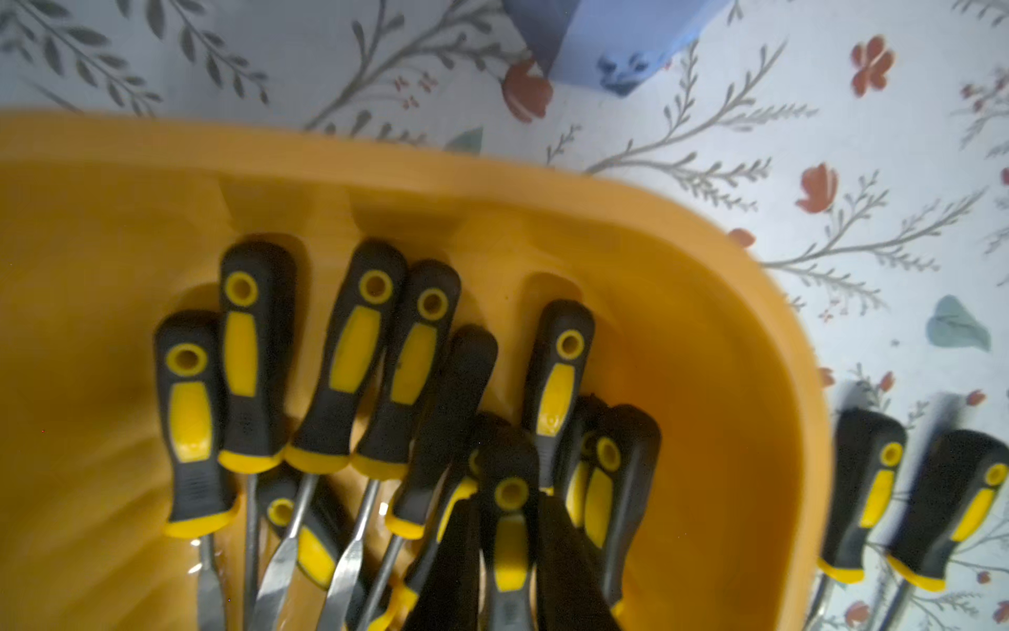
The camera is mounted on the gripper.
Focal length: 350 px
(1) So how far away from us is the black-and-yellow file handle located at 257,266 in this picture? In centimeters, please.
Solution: 9.2
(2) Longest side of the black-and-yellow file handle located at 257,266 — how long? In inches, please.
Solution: 2.4
